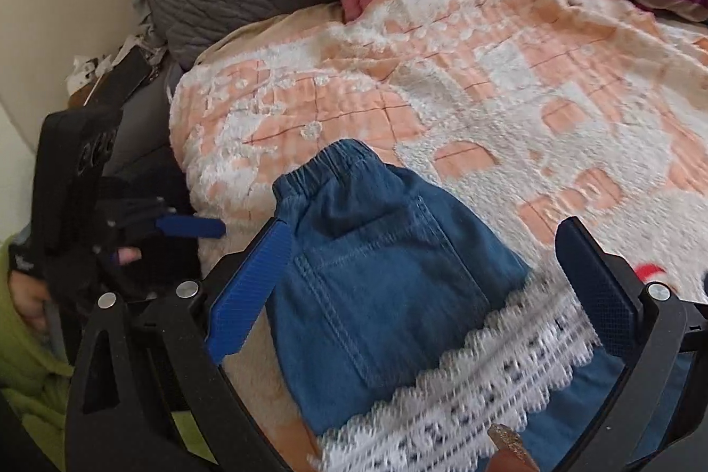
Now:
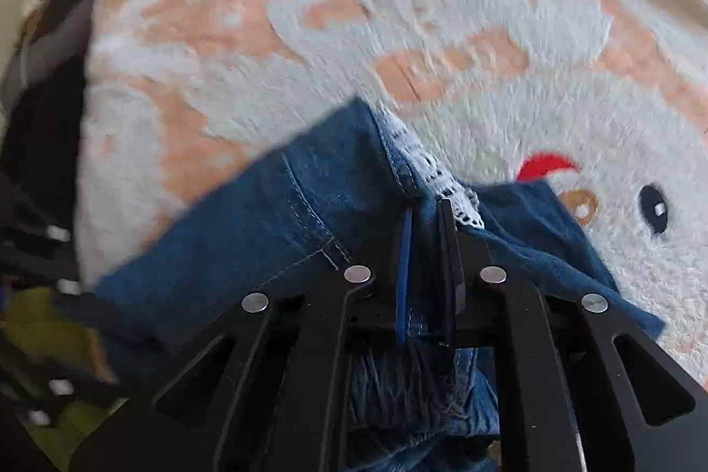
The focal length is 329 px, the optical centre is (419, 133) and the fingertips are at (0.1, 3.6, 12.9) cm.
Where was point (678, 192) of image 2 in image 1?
out of view
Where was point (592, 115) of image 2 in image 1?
[668, 228]
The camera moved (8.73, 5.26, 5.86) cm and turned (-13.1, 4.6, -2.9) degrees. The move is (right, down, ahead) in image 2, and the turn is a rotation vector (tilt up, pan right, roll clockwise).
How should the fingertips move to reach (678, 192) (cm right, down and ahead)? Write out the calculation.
Same point in image 1: out of view, so can't triangulate
Depth by eye ~ 16.5 cm
Right of the camera ~ 17.1 cm
Down from the camera ~ 3.9 cm
Offset = (right, down, depth) - fingertips = (17.1, 3.9, 16.5) - (0.1, 3.6, 12.9) = (17.0, 0.3, 3.6) cm
Is that point where the fingertips would close? no
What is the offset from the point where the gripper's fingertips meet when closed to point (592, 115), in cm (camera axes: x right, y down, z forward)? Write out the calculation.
Same point in image 1: (668, 228)
Lens distortion: too large to triangulate
Depth by eye ~ 19.6 cm
Right of the camera ~ 11.4 cm
Down from the camera ~ -1.2 cm
Offset = (right, down, depth) - fingertips = (11.4, -1.2, 19.6) - (0.1, 3.6, 12.9) = (11.3, -4.8, 6.7) cm
Is that point where the fingertips would close? no
